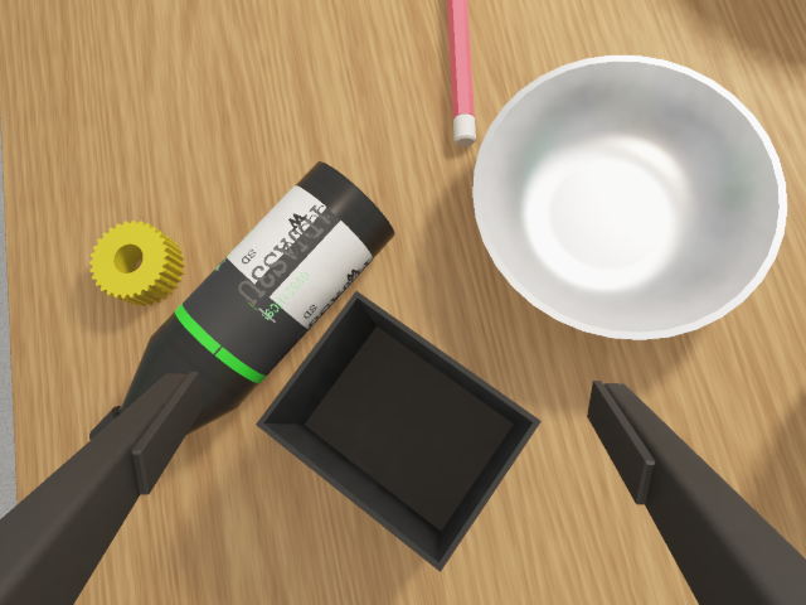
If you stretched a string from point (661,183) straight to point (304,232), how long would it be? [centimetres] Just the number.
17.1

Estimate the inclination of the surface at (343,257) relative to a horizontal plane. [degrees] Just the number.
54

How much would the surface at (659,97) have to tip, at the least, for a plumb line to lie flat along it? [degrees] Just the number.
35

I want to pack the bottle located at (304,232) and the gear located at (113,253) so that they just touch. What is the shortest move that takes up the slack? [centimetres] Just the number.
2.3

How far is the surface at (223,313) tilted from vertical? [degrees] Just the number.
87

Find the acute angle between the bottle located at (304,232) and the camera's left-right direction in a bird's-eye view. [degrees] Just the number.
48

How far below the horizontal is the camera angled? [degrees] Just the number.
77

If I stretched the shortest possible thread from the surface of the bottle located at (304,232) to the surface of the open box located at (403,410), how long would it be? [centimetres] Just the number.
1.6

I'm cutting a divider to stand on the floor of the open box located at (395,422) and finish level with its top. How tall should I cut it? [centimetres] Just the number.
5.9

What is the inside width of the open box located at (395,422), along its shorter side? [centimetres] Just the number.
5.6

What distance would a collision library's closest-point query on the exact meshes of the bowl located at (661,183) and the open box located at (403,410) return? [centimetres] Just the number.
4.0

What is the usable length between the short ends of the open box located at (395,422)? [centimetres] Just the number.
7.7

